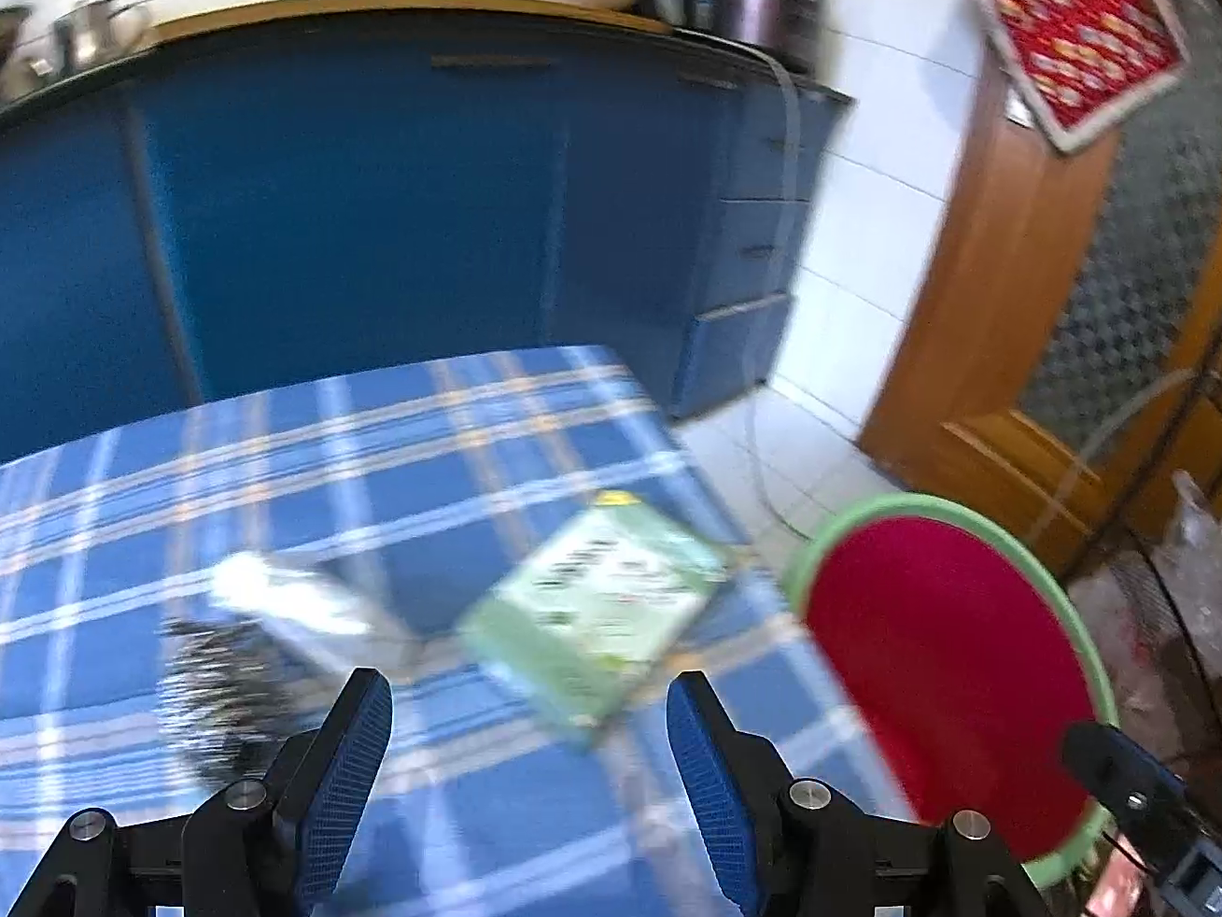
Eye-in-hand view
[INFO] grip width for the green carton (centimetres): 5.9
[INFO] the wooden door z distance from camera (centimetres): 75.6
